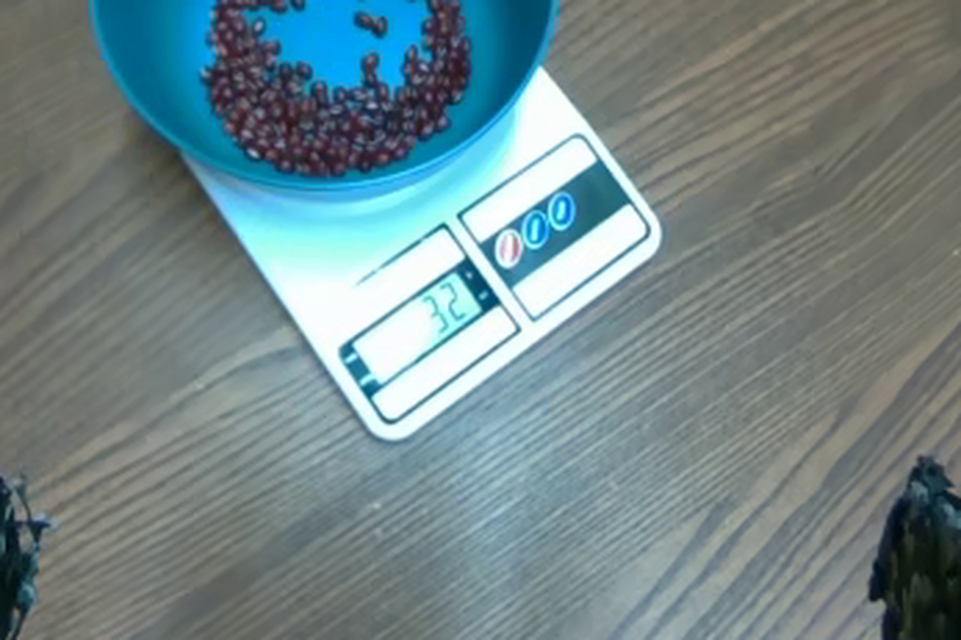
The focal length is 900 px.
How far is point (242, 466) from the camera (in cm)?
36.5
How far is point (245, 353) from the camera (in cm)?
37.9
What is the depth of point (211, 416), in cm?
37.0
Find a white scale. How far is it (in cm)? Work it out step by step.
Position in the image: (433, 272)
Opposite edges: (288, 308), (577, 112)
Size in pixels = sqrt((577 - 288)**2 + (308 - 112)**2) = 349 px
Actual size ~ 15.1 cm
Distance from the camera = focal length * actual size / size in pixels = 900 * 15.1 / 349 = 38.9 cm
